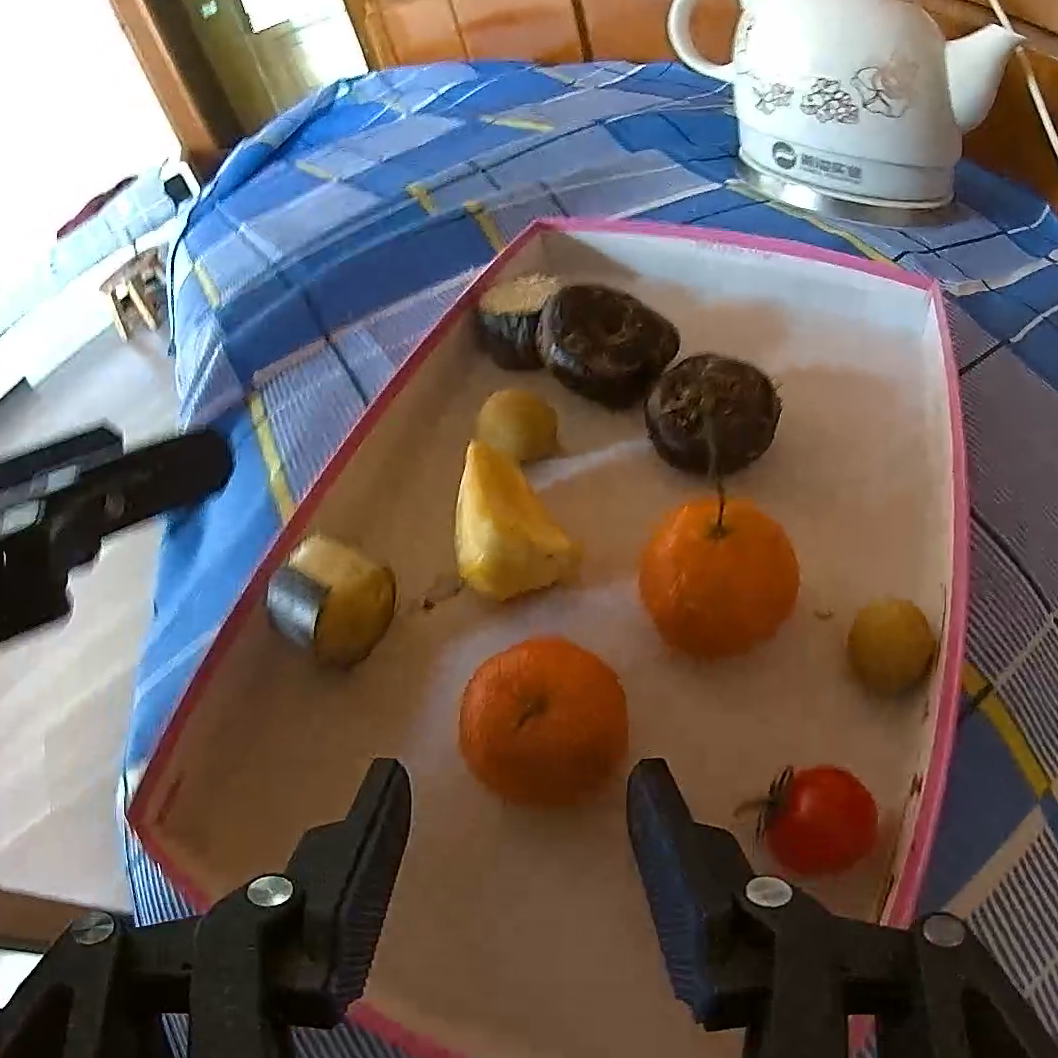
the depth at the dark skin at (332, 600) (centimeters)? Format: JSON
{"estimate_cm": 16.0}
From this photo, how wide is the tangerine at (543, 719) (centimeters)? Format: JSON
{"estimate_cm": 3.7}
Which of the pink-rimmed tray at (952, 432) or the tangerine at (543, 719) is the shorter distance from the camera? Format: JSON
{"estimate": "tangerine"}
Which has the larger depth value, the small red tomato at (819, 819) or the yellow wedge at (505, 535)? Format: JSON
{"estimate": "yellow wedge"}
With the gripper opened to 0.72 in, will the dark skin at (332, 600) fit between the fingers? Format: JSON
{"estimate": false}
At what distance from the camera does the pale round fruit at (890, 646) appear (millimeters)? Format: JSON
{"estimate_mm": 133}
